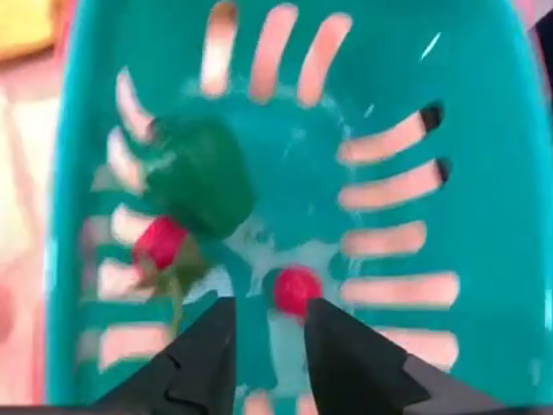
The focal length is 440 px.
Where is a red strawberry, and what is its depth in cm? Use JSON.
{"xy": [296, 283], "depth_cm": 22.5}
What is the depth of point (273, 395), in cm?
21.8
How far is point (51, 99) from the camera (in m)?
0.23
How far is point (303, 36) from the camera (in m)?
0.22
